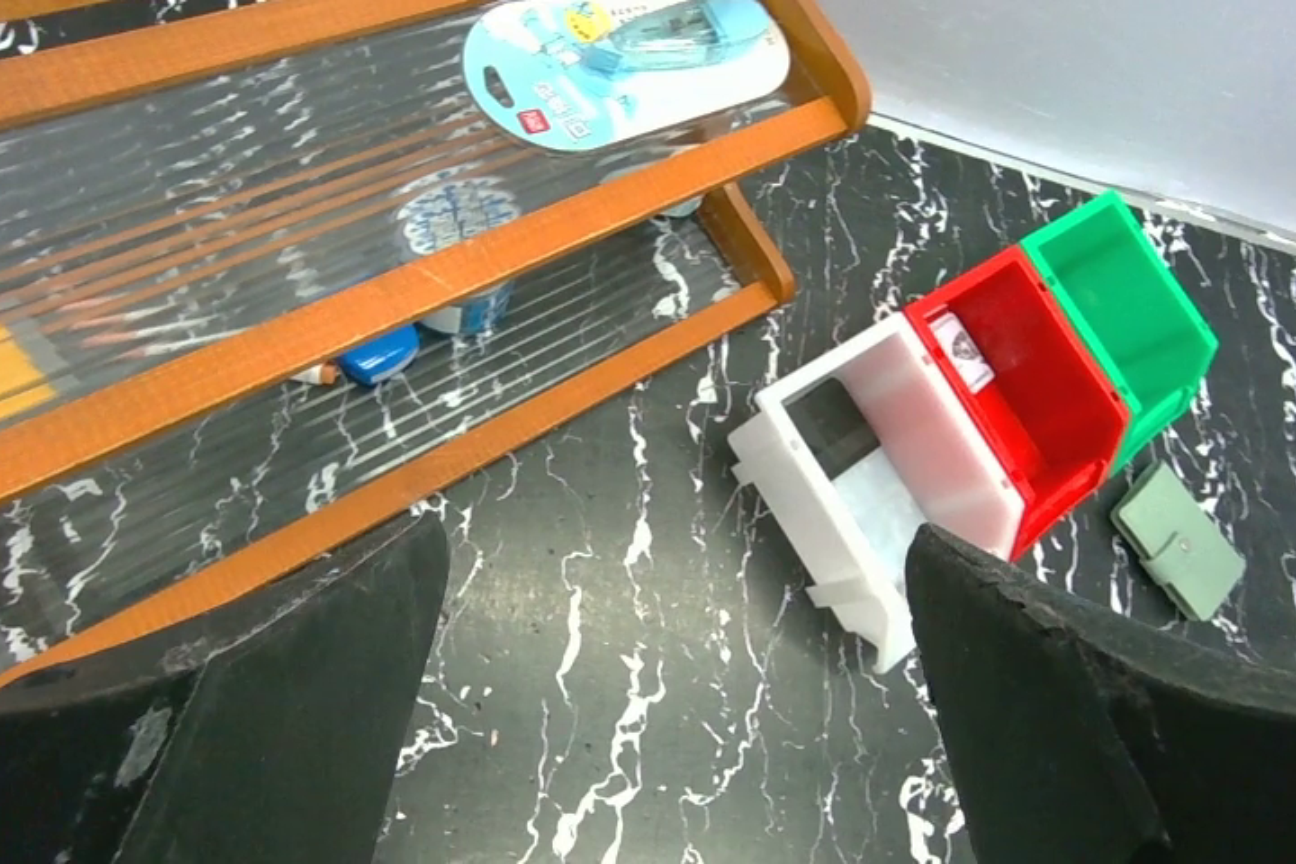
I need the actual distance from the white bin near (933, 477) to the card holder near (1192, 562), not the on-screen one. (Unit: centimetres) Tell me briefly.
Best guess: 24.8 centimetres.
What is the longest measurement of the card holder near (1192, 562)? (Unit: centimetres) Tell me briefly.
11.3 centimetres, roughly.
